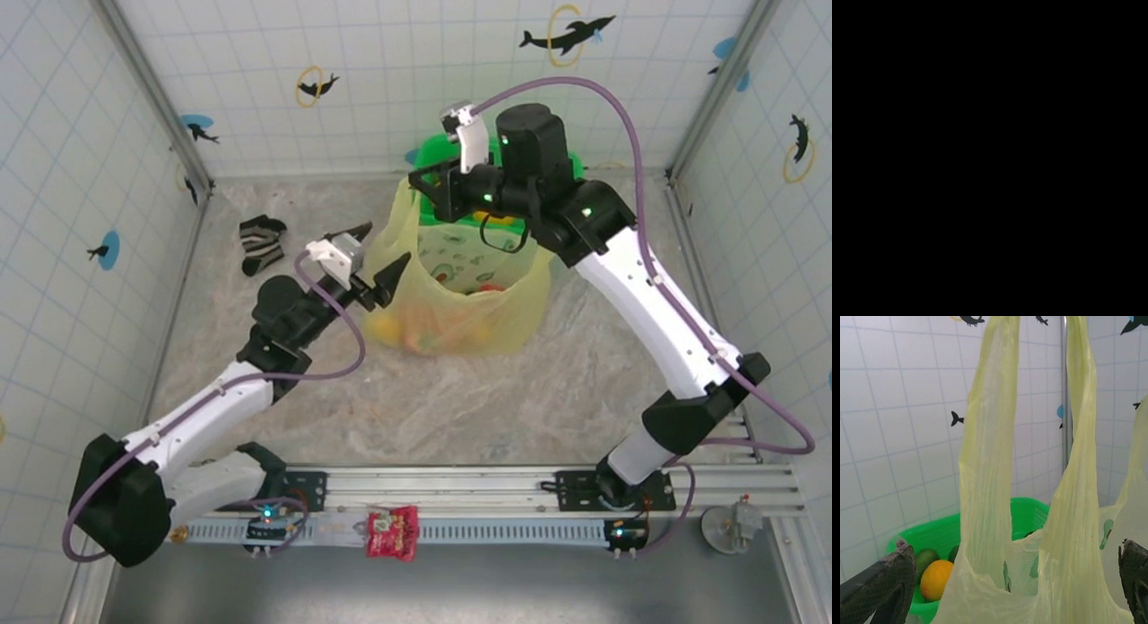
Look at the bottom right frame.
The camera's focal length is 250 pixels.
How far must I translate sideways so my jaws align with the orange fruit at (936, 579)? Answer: 0.148 m left
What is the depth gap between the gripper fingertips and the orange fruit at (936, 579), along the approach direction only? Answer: roughly 0.246 m
